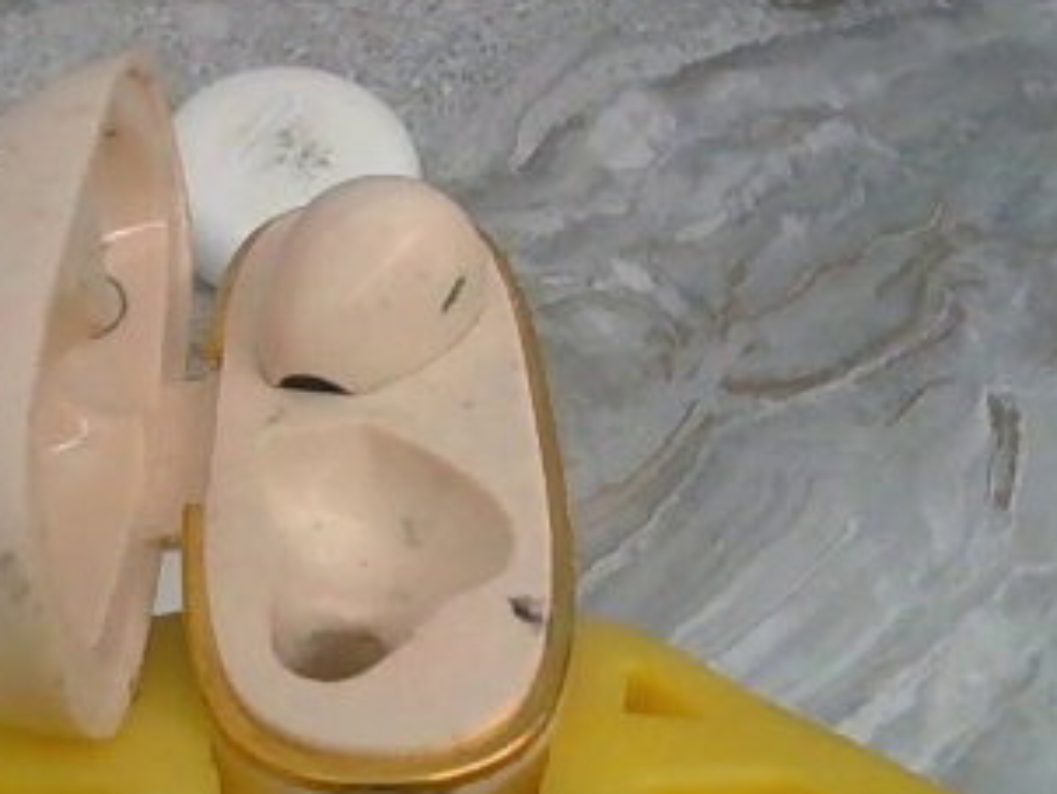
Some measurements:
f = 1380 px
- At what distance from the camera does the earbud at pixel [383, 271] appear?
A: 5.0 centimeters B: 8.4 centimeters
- B
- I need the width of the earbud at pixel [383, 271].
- 1.3 centimeters.
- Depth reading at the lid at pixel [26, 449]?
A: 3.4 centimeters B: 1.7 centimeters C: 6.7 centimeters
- C
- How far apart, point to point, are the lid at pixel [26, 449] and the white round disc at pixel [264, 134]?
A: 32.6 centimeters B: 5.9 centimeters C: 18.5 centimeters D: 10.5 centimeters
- C
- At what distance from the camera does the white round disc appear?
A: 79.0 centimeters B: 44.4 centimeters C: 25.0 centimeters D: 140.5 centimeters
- C
